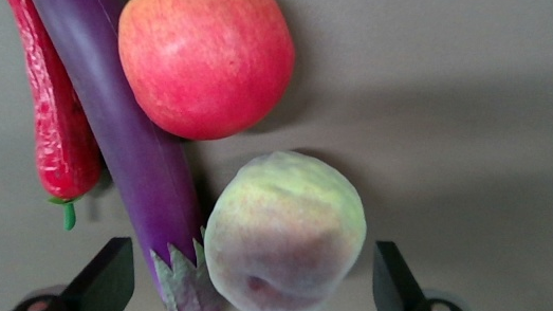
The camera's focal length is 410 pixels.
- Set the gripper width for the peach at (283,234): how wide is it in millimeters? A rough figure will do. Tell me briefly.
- Probably around 63 mm.
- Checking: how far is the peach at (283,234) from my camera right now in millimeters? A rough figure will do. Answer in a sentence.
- The peach at (283,234) sits about 166 mm away.
